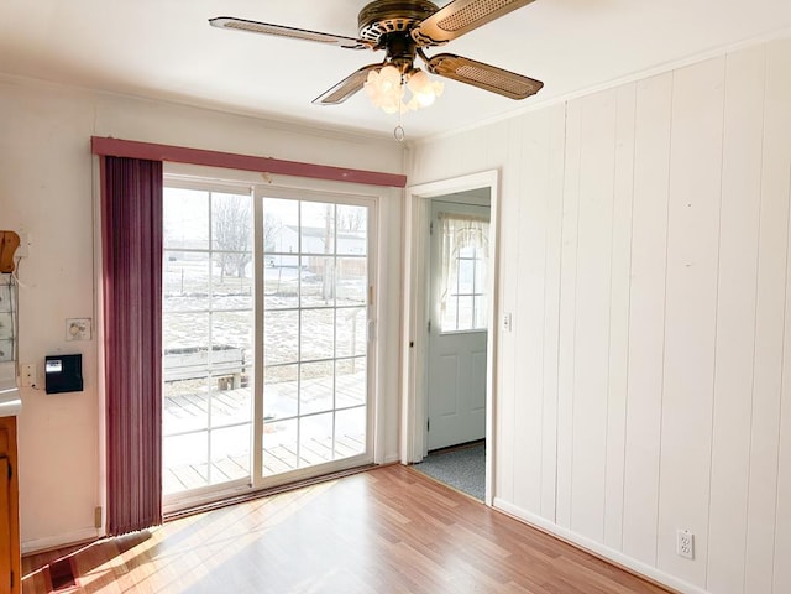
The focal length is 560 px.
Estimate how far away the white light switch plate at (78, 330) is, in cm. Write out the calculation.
Opposite edges: (65, 329), (91, 329)
Physical span ≈ 13.6 cm
Span in pixels = 91 - 65 = 26 px
Distance from the camera = focal length × physical span / span in pixels = 560 × 13.6 / 26 = 292.9 cm
